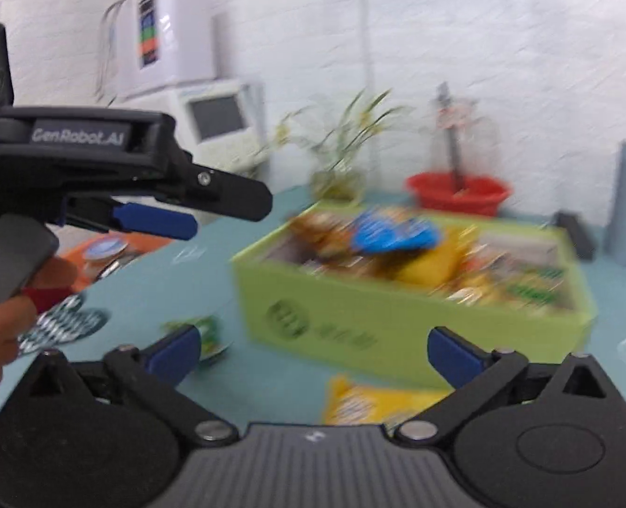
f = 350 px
Input: Let me know whether point (369,225) is farther from the camera than 0.4 m.
Output: no
Input: Give the range difference of point (334,210) relative to point (328,295). Report lengths in m.
Output: Depth difference is 0.152 m.
Input: Depth of point (350,48) minus depth of point (398,250) (m)?
Output: Looks like 0.355 m.
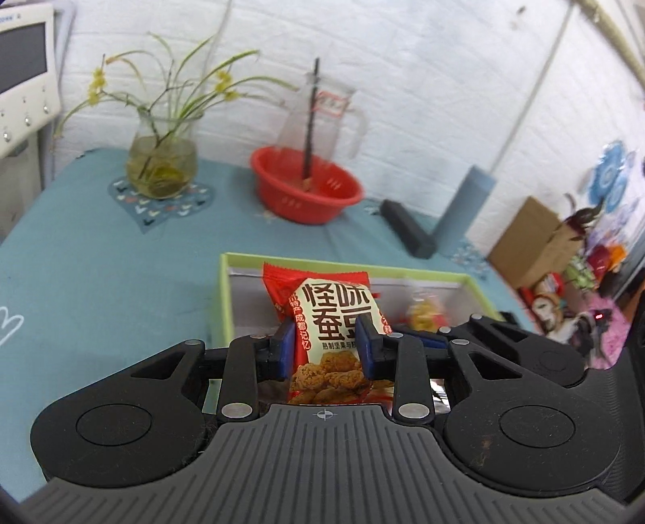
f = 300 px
Input: Let me know whether point (253,84) is farther from the camera than 1 m.
Output: no
Input: Give the range difference of point (181,242) relative to point (329,385). Report lengths in m.
Output: Depth difference is 0.199 m.
Input: Depth of point (571,150) minus depth of point (296,68) (m)?
Output: Looks like 0.244 m.
